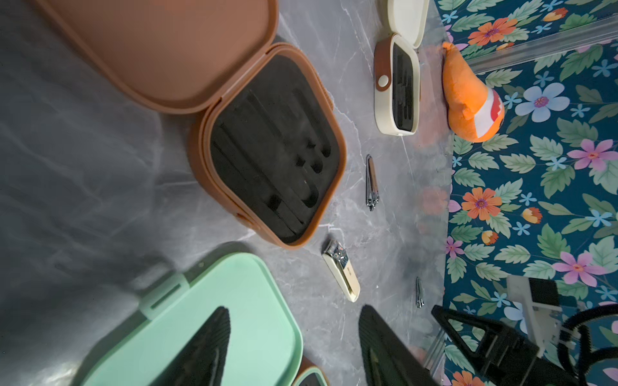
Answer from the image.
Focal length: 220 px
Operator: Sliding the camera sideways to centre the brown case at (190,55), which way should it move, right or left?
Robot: left
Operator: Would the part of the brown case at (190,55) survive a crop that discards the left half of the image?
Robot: no
